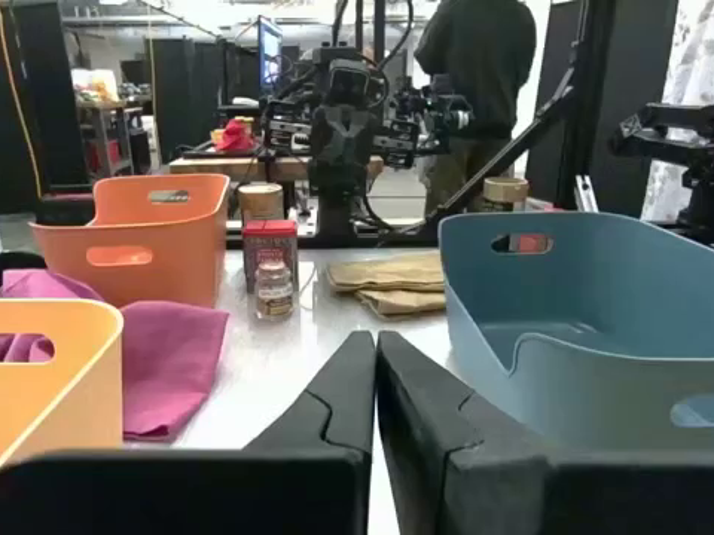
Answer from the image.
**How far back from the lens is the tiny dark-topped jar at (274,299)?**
51.9 cm.

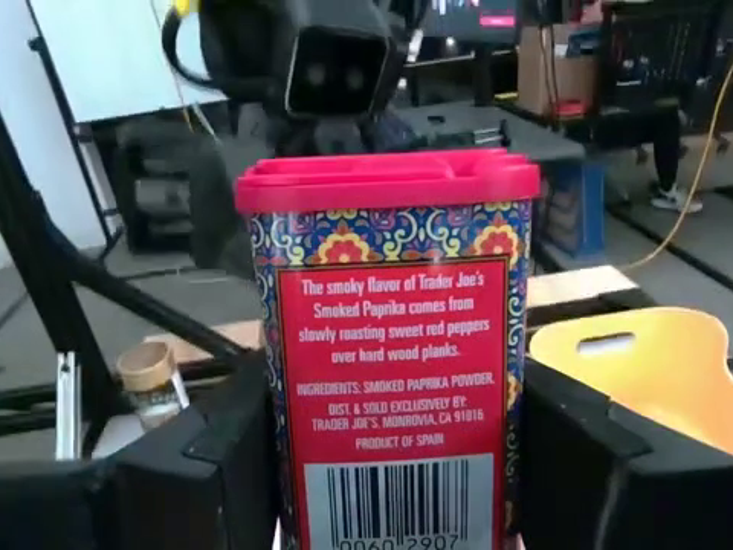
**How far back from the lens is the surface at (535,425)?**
7.9 cm.

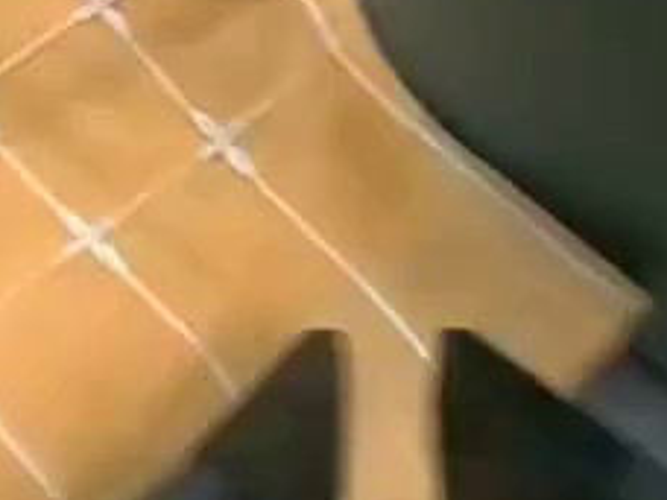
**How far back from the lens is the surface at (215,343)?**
16.3 cm.

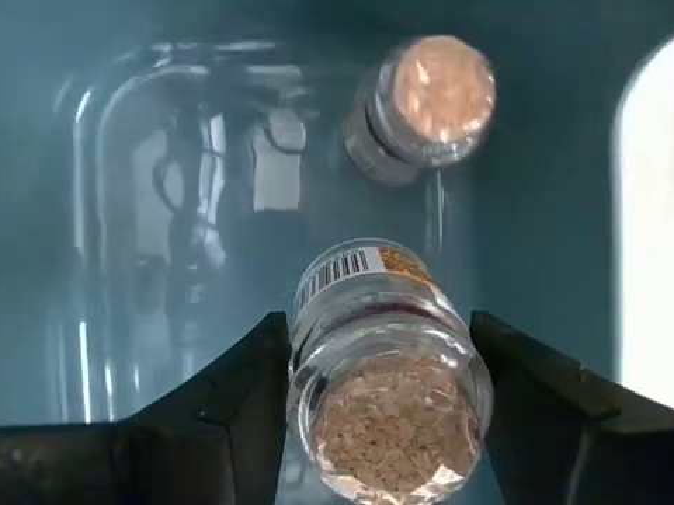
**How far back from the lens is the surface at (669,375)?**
21.4 cm.

